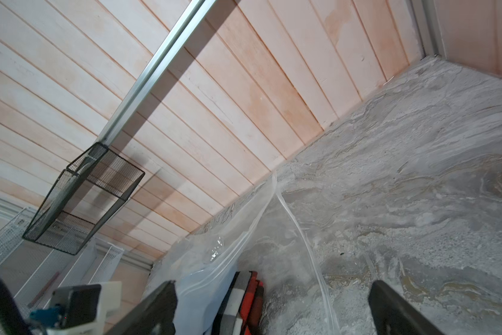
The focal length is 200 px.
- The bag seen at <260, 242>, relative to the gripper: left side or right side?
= left
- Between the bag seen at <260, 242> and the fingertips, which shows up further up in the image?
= the bag seen at <260, 242>
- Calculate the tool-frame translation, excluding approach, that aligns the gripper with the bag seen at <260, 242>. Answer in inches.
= left 1.4, then down 10.2
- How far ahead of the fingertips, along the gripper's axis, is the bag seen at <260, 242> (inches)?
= 12.2
